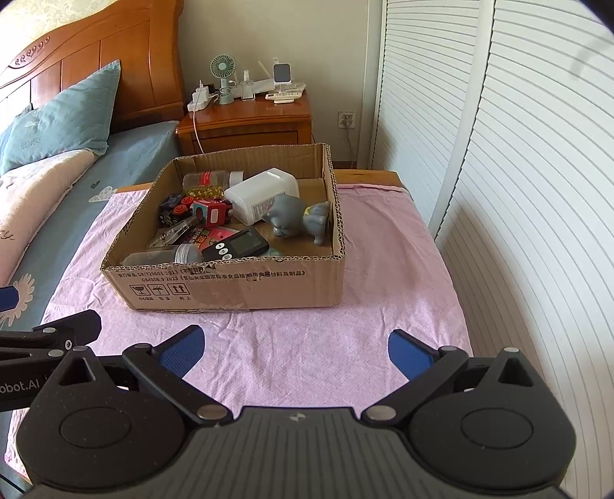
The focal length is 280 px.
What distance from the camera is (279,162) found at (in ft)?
1.41

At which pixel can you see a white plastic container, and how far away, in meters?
(263,194), 0.352 meters

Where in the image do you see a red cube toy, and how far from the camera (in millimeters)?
(211, 213), 337 millimeters

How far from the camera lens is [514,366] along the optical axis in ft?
0.23

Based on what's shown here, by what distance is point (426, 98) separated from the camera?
0.68 metres

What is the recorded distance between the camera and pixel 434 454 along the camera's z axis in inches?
1.58

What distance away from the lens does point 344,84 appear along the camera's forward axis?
1120 mm

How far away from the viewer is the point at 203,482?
0.04 meters

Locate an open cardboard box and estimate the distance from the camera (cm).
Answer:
(238, 288), 26.9 cm

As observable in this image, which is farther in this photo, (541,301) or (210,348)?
(541,301)

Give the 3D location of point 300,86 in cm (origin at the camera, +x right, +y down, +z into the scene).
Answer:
(1.3, -72.7, 101.4)

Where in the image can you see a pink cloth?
(384, 268)

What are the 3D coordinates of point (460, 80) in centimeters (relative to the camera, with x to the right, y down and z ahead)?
(38.0, -42.5, 48.2)

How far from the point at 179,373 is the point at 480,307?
58.6 cm

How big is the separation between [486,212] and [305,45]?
1.04 metres

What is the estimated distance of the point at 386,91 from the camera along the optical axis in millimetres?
1010

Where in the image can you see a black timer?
(238, 245)

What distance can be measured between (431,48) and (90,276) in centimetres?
95.0

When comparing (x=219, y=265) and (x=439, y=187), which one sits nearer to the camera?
(x=219, y=265)

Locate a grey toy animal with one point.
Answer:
(299, 220)

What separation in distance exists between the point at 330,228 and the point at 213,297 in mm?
149

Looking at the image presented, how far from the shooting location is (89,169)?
76.2 centimetres

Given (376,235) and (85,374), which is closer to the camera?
(85,374)
